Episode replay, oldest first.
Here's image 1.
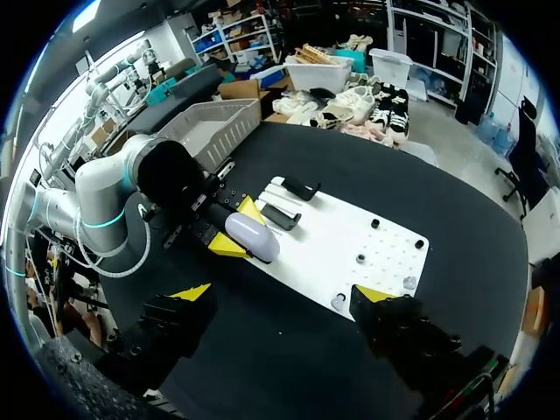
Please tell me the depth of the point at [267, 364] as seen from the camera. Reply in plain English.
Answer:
201mm or so.
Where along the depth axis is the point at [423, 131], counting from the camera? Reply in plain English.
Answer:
I'd estimate 1370mm.
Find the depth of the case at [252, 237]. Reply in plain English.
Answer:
Roughly 148mm.
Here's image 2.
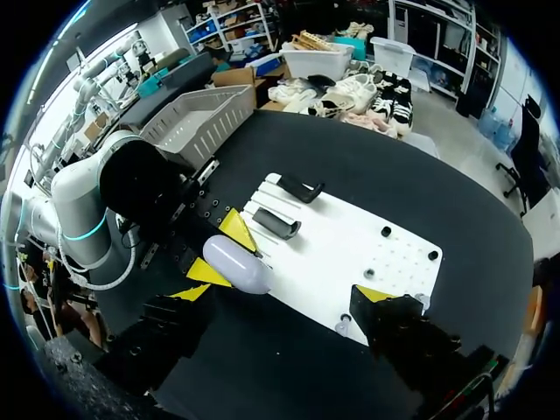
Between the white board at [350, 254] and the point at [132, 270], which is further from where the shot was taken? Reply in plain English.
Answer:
The point at [132, 270] is deeper.
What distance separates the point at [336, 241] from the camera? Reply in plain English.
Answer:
I'd say 230mm.
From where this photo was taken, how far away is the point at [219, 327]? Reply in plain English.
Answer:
Looks like 216mm.
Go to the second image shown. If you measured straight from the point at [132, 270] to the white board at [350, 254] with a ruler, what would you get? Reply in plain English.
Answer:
It comes to 419mm.
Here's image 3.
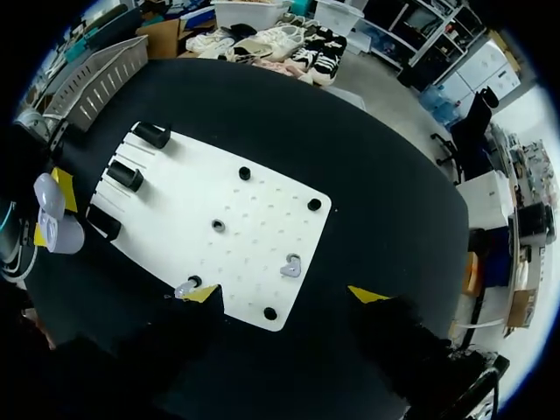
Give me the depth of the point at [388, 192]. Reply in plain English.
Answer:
Roughly 234mm.
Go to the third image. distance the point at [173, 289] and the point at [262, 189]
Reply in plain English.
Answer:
That's roughly 146mm.
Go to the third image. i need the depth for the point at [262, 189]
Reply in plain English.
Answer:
The depth is 192mm.
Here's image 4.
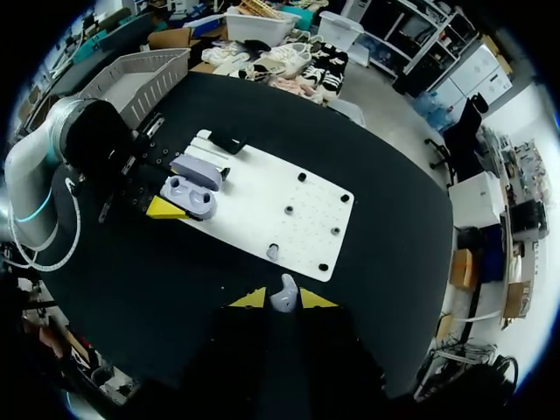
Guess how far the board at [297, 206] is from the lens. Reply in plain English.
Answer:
Somewhere near 283mm.
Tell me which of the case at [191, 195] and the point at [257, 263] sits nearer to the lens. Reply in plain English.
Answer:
The case at [191, 195] is nearer the lens.
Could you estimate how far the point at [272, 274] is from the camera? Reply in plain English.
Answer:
Somewhere near 263mm.
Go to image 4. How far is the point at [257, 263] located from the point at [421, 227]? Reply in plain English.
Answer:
Close to 371mm.
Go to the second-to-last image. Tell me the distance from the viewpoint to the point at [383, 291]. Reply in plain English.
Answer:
I'd estimate 205mm.
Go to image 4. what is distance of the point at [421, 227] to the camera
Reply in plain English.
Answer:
344mm from the camera.
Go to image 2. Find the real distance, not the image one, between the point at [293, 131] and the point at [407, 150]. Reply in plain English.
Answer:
Roughly 234mm.
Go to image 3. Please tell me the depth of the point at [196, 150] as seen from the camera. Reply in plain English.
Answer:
It's 187mm away.
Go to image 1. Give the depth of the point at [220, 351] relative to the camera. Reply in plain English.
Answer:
Around 219mm.
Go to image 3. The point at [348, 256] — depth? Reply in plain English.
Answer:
Somewhere near 204mm.
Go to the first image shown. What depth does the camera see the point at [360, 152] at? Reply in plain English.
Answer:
349mm, roughly.
